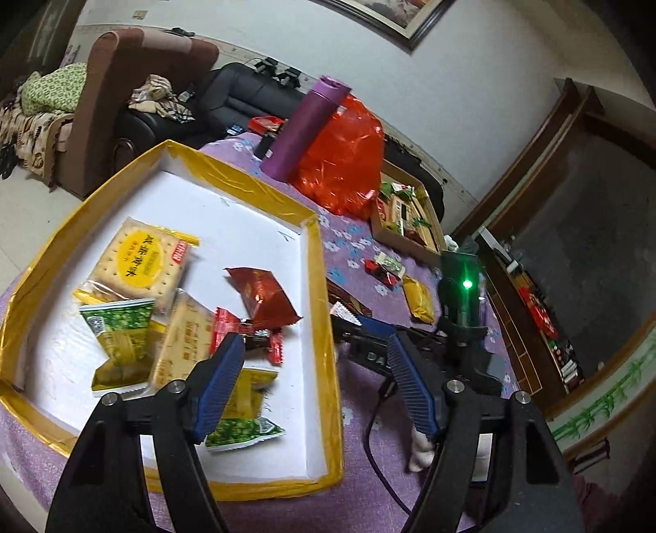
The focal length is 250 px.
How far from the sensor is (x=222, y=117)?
1.221 meters

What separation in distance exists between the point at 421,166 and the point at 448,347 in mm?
1869

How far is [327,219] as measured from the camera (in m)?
0.434

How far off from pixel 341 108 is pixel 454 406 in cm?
48.9

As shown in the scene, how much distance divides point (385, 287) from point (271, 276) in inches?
9.10

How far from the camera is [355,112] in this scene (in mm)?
404

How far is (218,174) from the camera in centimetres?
28.9

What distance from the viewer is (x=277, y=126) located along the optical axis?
57.4 cm

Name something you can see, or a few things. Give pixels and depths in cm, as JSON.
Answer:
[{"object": "dark red pouch", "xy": [263, 295], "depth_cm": 20.1}, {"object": "yellow cracker pack", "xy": [140, 263], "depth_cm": 16.0}, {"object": "gold-rimmed white box", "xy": [320, 287], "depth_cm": 25.0}]

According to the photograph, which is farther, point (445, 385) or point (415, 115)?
point (415, 115)

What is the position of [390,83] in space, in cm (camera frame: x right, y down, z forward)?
(51.0, -127.4, 133.2)

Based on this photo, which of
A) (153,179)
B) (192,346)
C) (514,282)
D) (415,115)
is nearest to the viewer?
(192,346)

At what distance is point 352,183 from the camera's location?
1.542 ft

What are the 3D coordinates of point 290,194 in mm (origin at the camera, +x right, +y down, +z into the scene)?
(-44, -129, 422)

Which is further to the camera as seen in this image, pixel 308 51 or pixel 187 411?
pixel 308 51

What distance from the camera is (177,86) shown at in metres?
1.051

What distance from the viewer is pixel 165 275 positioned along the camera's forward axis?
0.556 ft

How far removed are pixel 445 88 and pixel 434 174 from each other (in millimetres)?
693
